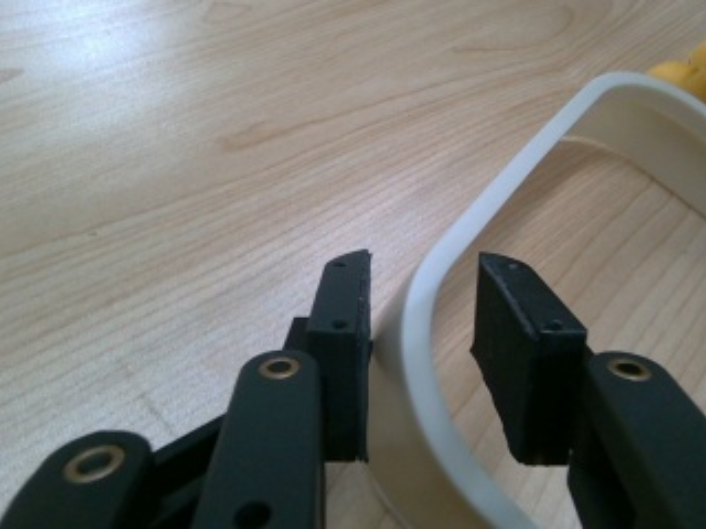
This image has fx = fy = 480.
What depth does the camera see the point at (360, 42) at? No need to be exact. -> Approximately 19 centimetres.
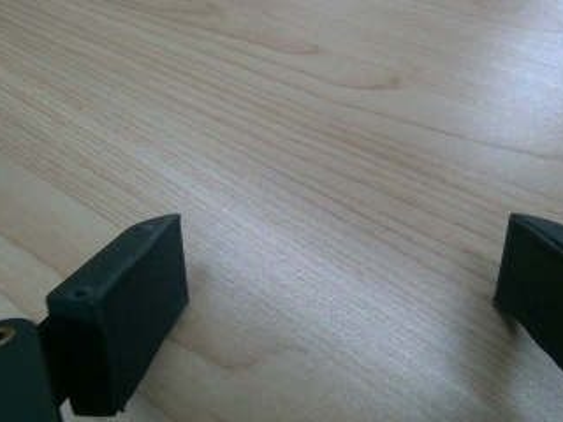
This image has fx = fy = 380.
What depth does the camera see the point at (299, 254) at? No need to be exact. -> Approximately 11 centimetres.
